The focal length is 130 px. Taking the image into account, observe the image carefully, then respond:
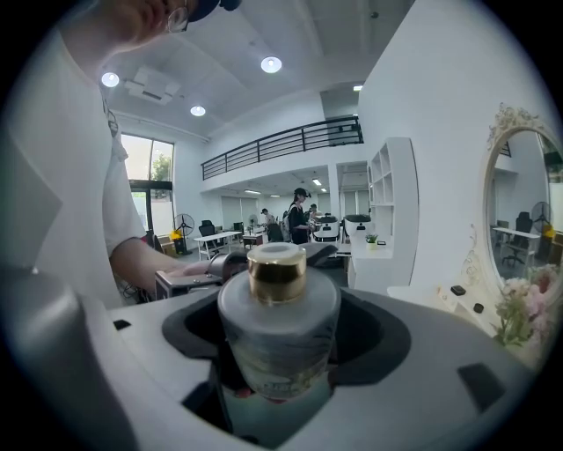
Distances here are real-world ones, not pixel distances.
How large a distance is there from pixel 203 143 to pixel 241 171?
9.229 ft

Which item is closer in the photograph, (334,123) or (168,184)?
(334,123)

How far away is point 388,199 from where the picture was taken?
114.8 centimetres

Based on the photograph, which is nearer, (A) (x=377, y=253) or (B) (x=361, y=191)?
(A) (x=377, y=253)

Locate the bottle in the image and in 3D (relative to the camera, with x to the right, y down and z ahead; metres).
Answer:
[276, 335], at (-0.002, 0.058, 0.059)

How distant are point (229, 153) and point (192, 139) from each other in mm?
1971

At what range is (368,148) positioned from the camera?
91.87 inches

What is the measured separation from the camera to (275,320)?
66mm

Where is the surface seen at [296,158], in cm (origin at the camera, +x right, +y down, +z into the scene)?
(40.0, -182.5, 336.1)

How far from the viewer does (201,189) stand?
4964mm

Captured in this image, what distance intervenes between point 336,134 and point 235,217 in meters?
5.38

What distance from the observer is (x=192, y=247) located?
14.961 feet

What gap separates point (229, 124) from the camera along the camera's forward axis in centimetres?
420.8

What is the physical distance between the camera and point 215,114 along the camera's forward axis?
3640 mm

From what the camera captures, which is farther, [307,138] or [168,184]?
[168,184]

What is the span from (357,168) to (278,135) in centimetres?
254.1

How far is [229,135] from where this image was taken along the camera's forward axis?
13.971 feet

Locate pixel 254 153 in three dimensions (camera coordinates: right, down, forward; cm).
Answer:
(-85.5, -230.8, 392.8)
